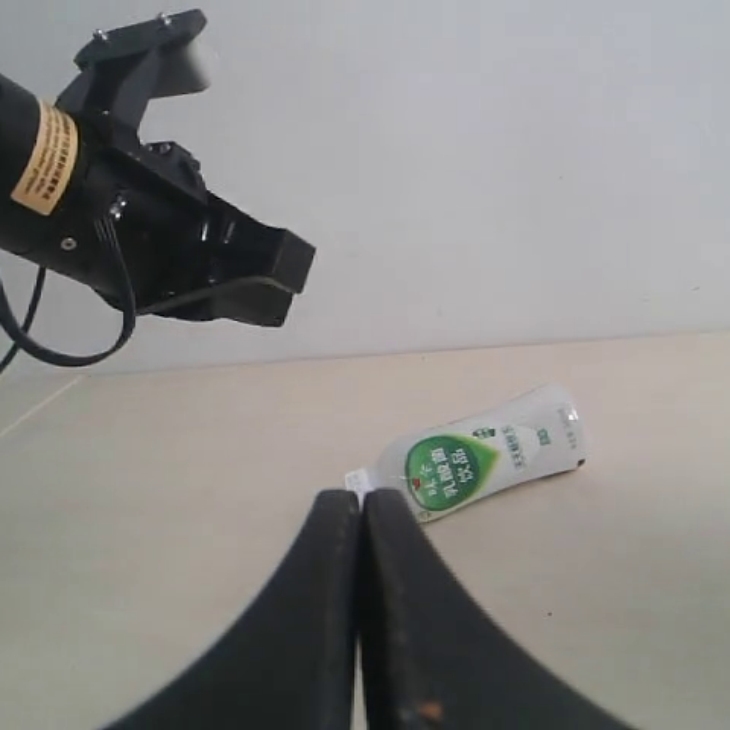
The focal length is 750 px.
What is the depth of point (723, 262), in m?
0.652
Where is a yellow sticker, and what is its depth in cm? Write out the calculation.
Location: (44, 157)
Opposite edges: (33, 210), (63, 113)
Size in pixels = sqrt((63 - 33)^2 + (210 - 113)^2) = 102 px
Real size ≈ 4.2 cm
Depth = focal length * real size / size in pixels = 750 * 4.2 / 102 = 30.9 cm
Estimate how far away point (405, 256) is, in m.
0.773
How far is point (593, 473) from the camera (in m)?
0.554
